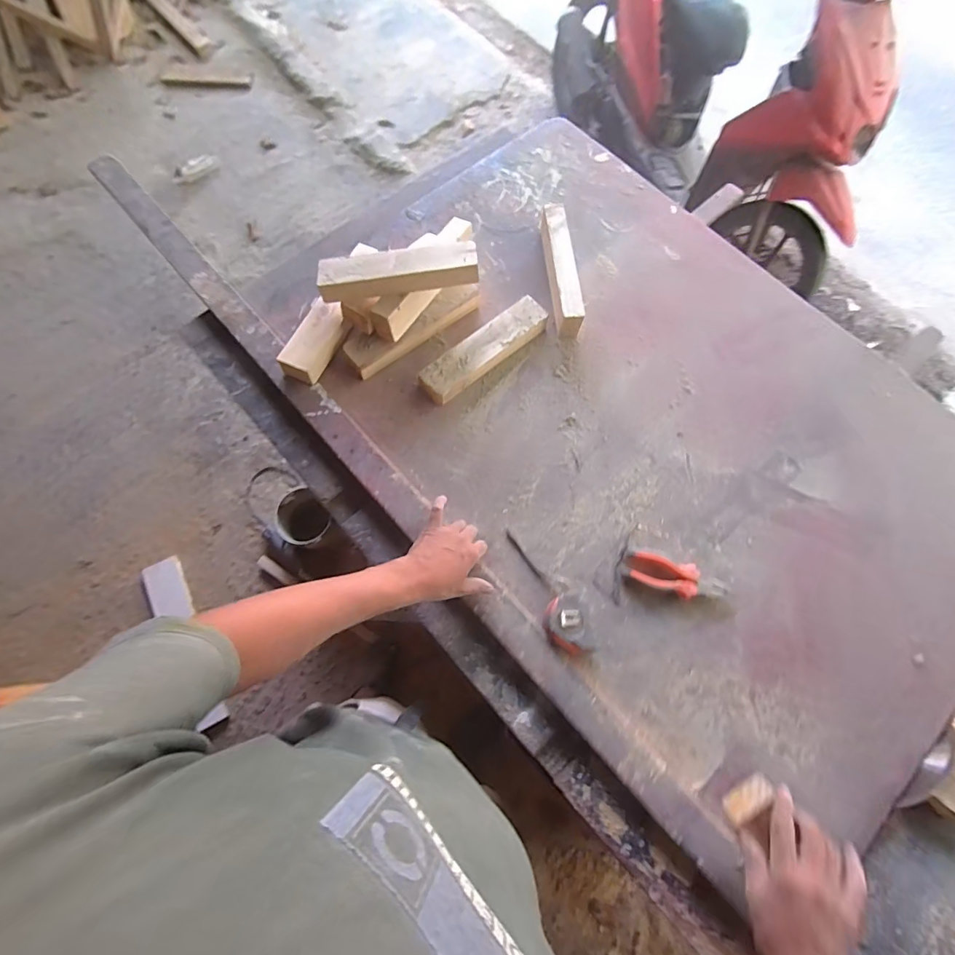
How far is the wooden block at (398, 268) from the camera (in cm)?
71.3
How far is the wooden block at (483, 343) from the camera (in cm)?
78.7
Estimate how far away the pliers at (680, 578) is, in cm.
68.0
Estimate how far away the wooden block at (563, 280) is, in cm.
83.7
